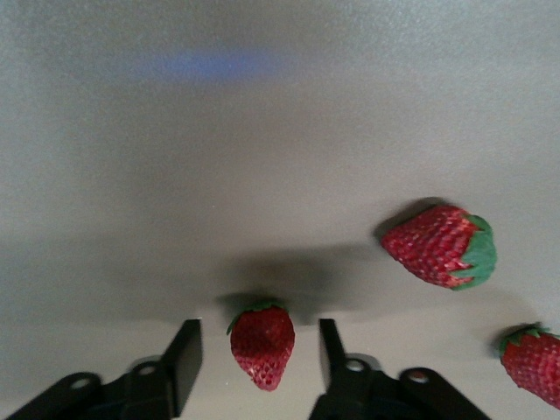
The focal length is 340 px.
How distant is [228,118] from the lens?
0.116 meters

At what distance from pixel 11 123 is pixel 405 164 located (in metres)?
0.141

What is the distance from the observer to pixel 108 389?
11.0cm

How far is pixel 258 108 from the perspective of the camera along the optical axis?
0.375 feet

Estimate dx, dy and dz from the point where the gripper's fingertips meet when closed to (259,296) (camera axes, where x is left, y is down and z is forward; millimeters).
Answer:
(0, -19, -1)

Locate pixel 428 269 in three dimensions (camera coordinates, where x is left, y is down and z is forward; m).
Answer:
(-0.054, 0.021, 0.124)

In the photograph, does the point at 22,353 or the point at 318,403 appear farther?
the point at 22,353

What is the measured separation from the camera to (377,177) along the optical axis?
12.9cm

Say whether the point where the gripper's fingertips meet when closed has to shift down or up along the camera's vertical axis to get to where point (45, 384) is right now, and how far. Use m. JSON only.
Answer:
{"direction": "down", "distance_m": 0.045}

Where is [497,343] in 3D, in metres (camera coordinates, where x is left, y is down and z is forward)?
(-0.118, 0.073, 0.184)

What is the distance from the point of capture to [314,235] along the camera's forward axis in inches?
5.64

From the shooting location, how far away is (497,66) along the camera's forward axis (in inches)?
4.23

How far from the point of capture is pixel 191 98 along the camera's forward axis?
112 mm

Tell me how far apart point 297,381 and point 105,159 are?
16.1cm

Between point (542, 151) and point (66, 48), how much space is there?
0.166 metres

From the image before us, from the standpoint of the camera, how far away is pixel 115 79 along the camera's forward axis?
0.109 meters

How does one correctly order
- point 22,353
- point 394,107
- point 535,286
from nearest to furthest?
point 394,107, point 535,286, point 22,353

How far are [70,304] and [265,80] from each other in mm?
144

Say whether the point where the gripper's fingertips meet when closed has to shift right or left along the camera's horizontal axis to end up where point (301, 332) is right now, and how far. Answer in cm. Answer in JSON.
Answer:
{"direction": "right", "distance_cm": 2.1}

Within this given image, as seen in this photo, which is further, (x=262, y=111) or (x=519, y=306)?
(x=519, y=306)

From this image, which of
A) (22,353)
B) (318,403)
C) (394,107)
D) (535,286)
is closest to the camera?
(318,403)

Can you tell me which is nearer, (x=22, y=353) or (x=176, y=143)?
(x=176, y=143)

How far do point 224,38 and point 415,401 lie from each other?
121 mm

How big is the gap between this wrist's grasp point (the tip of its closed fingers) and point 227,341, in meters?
0.027

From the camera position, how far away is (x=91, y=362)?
19.1 cm

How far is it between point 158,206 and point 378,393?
0.103 m

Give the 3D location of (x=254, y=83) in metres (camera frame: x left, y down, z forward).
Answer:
(0.009, -0.042, 0.110)
